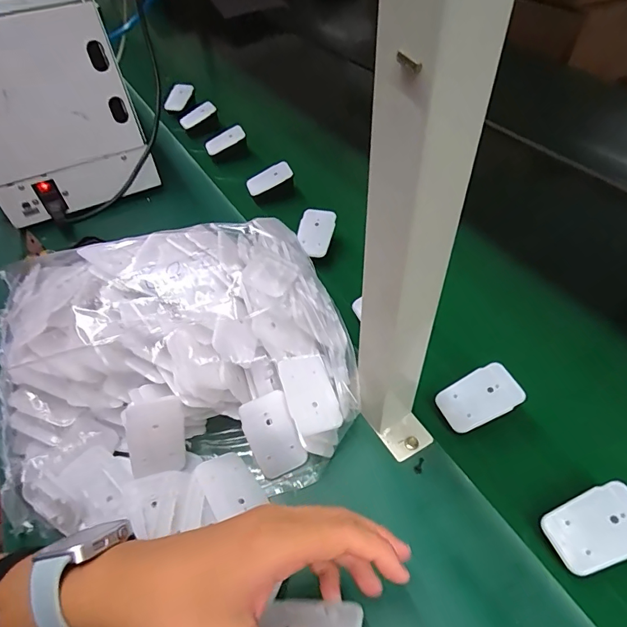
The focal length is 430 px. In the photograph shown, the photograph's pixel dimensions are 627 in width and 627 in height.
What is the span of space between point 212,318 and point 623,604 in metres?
0.371

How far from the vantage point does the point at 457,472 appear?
36.6 centimetres

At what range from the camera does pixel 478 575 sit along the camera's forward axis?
0.316m

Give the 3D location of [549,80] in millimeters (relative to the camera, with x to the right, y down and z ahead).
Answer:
(676, -668, 1239)

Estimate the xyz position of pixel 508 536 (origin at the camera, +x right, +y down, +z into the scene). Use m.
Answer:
(0.149, 0.170, 0.330)

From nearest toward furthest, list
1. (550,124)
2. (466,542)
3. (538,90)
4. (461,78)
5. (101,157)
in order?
(461,78)
(466,542)
(101,157)
(538,90)
(550,124)

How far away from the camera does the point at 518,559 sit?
318 mm

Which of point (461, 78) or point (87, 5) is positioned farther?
point (87, 5)

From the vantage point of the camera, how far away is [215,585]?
222 mm

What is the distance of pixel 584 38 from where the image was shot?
4.131ft

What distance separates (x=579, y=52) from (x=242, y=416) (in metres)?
1.527

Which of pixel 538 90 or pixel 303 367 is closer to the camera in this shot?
pixel 303 367

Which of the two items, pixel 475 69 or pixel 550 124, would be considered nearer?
pixel 475 69

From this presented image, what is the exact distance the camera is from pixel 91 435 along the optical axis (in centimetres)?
35.5

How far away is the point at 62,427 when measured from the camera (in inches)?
15.14

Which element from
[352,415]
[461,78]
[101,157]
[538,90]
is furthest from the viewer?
[538,90]

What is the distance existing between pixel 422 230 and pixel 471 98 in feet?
0.209

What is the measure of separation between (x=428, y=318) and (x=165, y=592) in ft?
0.738

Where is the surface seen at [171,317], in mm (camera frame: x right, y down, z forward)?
(-120, 4, 367)

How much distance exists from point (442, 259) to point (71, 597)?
27.5cm

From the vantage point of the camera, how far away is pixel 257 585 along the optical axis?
0.224 m

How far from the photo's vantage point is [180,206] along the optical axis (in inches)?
26.61

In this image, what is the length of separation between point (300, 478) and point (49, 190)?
529 mm
